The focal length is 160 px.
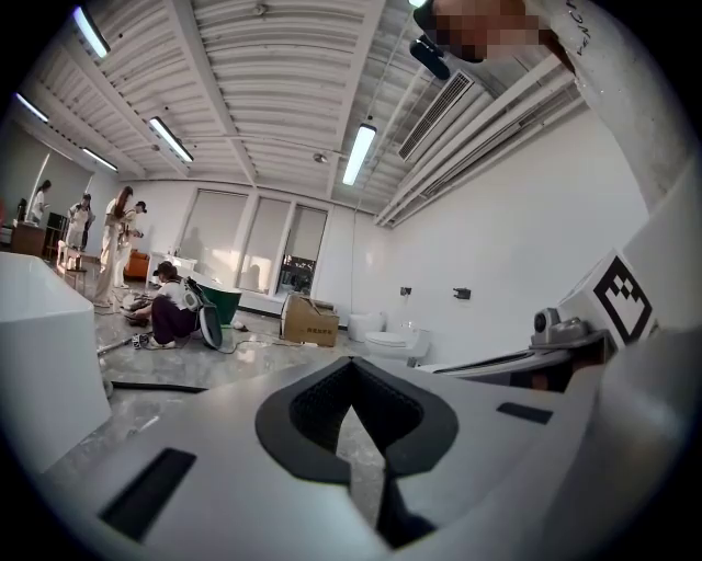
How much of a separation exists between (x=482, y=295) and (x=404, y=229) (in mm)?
2149

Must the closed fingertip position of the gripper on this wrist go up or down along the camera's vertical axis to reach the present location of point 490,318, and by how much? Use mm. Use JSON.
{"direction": "down", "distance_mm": 317}

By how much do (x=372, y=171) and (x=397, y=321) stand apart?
2617 mm

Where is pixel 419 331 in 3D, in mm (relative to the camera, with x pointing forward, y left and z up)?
(1720, -778, -601)

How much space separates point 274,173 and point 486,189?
368.5 centimetres

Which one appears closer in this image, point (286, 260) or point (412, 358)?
point (412, 358)

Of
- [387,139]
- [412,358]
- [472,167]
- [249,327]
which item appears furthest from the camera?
[249,327]

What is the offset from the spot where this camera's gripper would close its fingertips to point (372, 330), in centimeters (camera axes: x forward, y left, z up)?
(282.2, -40.3, -91.0)

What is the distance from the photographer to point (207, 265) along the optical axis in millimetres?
3040

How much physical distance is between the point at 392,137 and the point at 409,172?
0.660m

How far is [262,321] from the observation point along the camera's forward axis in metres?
2.773

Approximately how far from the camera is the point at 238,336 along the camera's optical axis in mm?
1850

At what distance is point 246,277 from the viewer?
3.284 meters

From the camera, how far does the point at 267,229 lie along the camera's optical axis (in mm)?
3428

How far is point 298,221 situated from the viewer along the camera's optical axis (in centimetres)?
360.7

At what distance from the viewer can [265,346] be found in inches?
71.85

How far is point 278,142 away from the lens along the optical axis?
6.946ft

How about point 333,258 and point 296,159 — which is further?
point 333,258

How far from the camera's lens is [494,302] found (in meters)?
1.220

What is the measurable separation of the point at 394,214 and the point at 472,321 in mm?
2479

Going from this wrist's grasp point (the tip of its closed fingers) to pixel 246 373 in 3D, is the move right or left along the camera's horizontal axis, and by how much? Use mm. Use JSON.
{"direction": "left", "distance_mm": 905}

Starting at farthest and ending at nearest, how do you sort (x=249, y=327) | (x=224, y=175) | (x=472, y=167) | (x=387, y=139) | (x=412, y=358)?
1. (x=224, y=175)
2. (x=249, y=327)
3. (x=387, y=139)
4. (x=472, y=167)
5. (x=412, y=358)

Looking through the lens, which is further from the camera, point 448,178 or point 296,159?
point 296,159

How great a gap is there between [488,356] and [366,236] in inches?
126.09

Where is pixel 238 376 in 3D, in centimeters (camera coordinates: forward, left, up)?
(108.9, 91.4, -81.2)

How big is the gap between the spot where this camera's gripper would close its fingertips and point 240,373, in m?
1.590

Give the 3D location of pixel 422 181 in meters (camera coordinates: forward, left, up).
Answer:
(2.107, -1.067, 1.418)
